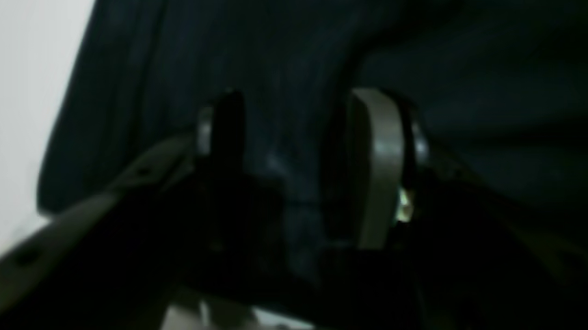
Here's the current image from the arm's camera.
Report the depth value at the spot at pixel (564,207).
4.5 inches
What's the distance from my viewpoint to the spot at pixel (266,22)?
5.1 inches
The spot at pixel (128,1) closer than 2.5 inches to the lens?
no
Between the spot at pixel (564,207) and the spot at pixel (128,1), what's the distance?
6.3 inches
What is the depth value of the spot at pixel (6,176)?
5.2 inches
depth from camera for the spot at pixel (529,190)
4.5 inches
